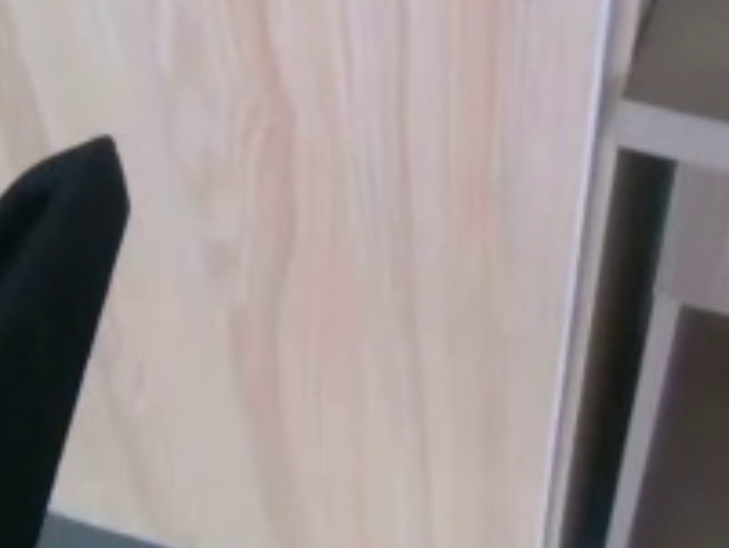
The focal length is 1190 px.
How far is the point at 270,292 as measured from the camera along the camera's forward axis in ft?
2.232

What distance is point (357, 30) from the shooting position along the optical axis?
1.679ft

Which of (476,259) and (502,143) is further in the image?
(476,259)

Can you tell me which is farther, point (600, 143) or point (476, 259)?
point (476, 259)

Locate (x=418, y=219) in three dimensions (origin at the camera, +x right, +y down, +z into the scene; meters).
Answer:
(0.028, -0.026, 0.590)

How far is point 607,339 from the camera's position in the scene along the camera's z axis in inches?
27.14

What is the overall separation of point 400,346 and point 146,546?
50.6 centimetres

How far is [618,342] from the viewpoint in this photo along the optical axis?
2.376 feet

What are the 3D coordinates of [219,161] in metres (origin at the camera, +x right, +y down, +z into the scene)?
(-0.072, -0.056, 0.609)

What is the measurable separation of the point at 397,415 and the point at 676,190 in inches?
10.44

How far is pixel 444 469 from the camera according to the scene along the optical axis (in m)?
0.763

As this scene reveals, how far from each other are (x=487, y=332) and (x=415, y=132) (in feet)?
0.462

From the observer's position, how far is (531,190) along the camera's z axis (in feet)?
1.794

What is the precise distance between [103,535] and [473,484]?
1.500ft

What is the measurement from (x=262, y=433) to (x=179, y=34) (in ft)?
1.099

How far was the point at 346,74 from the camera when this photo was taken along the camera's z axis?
0.532 meters

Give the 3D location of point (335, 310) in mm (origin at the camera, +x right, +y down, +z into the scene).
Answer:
(-14, 22, 672)

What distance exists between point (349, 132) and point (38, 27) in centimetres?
16.0

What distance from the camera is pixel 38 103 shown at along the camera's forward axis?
62.5cm

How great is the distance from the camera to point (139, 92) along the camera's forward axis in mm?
590
